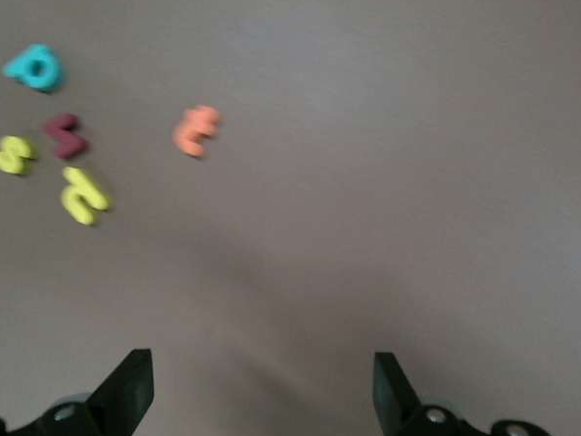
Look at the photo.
If you stretched a string from pixel x=352, y=385 straight to pixel x=559, y=198, how long would it be?
[A] 0.166 m
[B] 0.304 m
[C] 0.554 m

[A]

Pixel x=284, y=303 and pixel x=510, y=150: distance?
[A] 0.283 m
[B] 0.162 m
[C] 0.495 m

[B]

What's the distance from my viewpoint to pixel x=201, y=217?
[A] 0.479 m
[B] 0.243 m

[B]

Distance between pixel x=26, y=64 and pixel x=201, y=217 please
[A] 0.238 m
[B] 0.149 m

[B]

How far into the scene is pixel x=352, y=385, counting from the camera?
[A] 0.100 m
[B] 0.238 m
[C] 0.367 m
[D] 0.154 m

[B]

